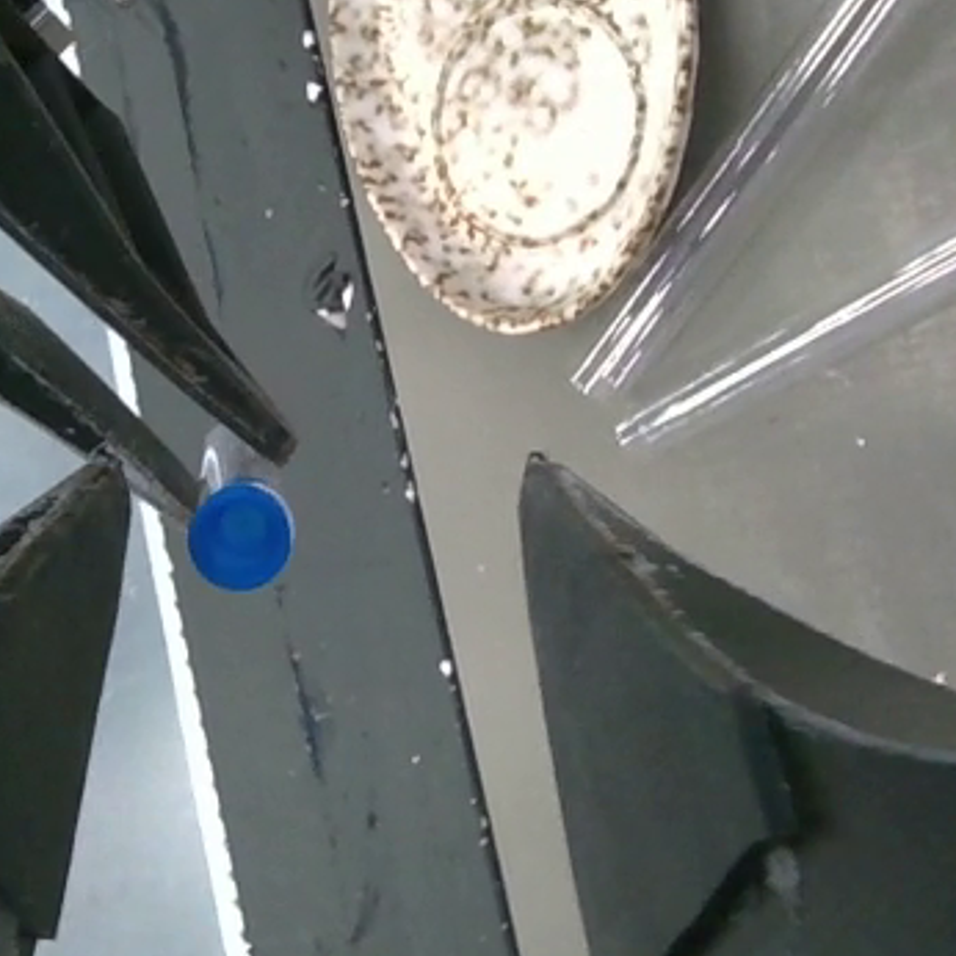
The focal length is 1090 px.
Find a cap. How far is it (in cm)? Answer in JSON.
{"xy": [244, 529], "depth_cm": 13.6}
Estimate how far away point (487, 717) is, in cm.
31.9
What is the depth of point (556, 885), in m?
0.306
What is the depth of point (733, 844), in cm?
6.8
